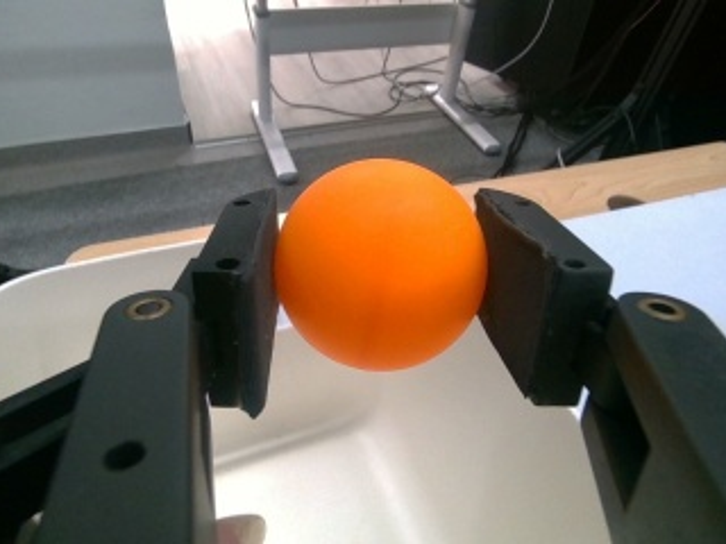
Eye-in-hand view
distance camera to the spot at pixel column 570, row 515 (inches):
6
the spot at pixel column 375, row 227-to-spot at pixel column 652, row 173 depth gap (inches):
19
distance from camera to the spot at pixel column 257, row 291 (inches):
3
depth reading for the spot at pixel column 89, row 230 (inches):
53
